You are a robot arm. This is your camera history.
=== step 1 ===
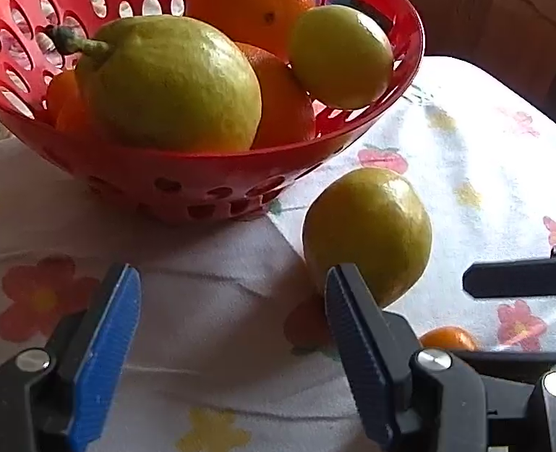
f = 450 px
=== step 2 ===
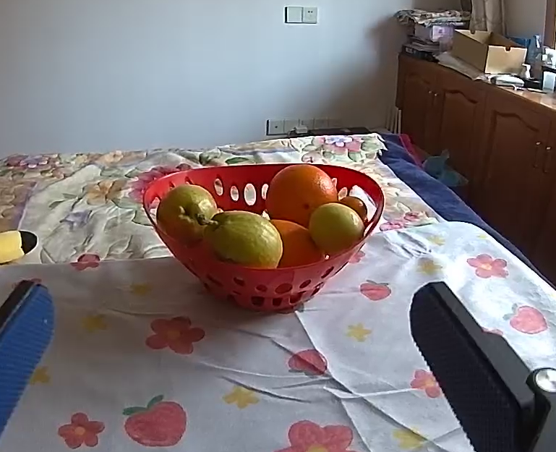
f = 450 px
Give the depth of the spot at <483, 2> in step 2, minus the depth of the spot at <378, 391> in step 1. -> 1.761 metres
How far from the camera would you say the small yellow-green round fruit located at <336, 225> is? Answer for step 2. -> approximately 0.408 metres
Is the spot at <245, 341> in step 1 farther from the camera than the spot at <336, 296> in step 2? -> no
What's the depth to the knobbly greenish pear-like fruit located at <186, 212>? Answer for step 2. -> approximately 0.397 metres
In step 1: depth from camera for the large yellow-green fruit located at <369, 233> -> approximately 0.169 metres
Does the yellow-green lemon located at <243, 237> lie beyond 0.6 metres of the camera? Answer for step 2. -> no
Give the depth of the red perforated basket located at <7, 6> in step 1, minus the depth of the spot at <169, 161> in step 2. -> -1.217 metres
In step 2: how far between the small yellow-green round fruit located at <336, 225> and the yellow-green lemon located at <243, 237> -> approximately 0.097 metres
